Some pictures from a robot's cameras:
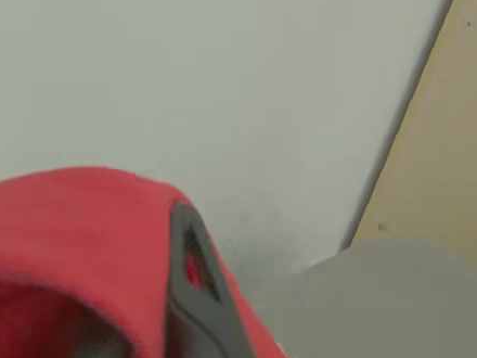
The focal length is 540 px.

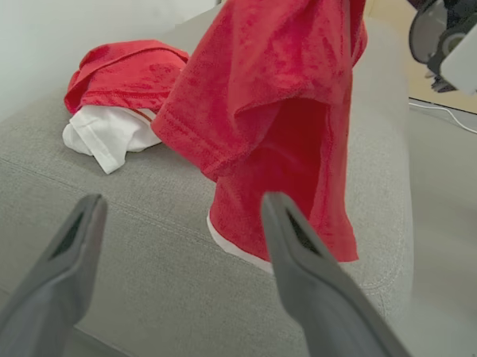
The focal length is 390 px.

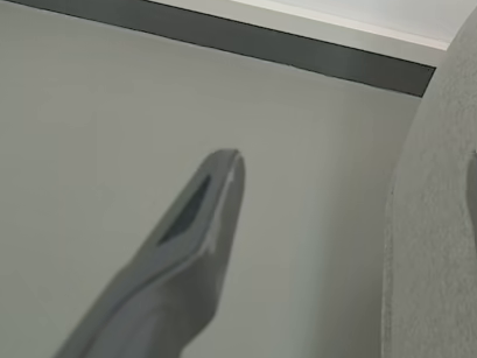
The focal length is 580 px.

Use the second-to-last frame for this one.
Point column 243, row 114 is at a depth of 0.22 m.
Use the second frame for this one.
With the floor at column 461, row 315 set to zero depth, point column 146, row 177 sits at -0.40 m.
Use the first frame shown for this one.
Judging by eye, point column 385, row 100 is 0.92 m from the camera.
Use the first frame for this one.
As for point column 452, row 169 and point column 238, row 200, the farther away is point column 452, row 169.
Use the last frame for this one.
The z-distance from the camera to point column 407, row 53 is 0.54 m.
